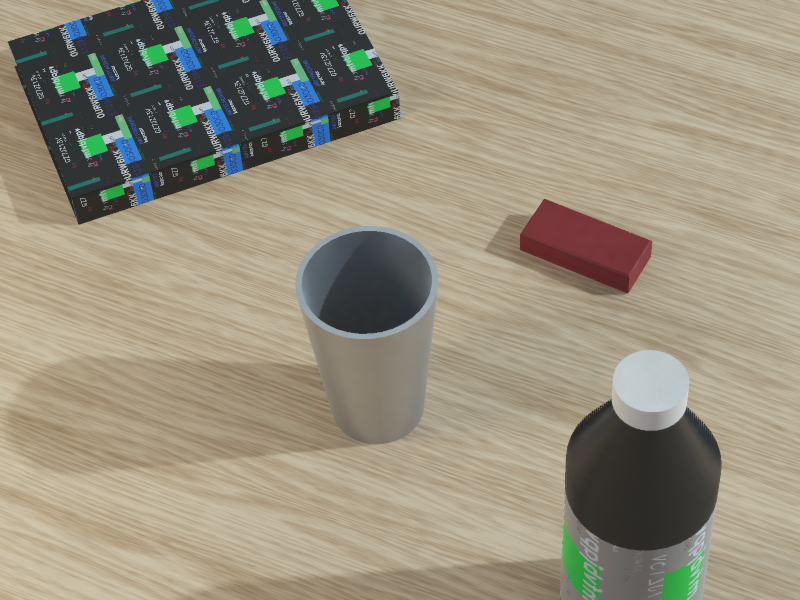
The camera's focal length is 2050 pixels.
Order the bottle at (640, 490) and the block at (586, 245) by distance to the camera: which is closest?
The bottle is in front.
What's the distance between the book at (196, 92) and the cup at (369, 301)?
It comes to 8.0 inches.
Is the book at (196, 92) at less than 100 inches from the camera?
yes
Which one is more in the foreground, pixel (200, 53) or the cup at (369, 301)?
the cup at (369, 301)
Give me the depth of pixel (608, 255).
Around 42.2 inches.
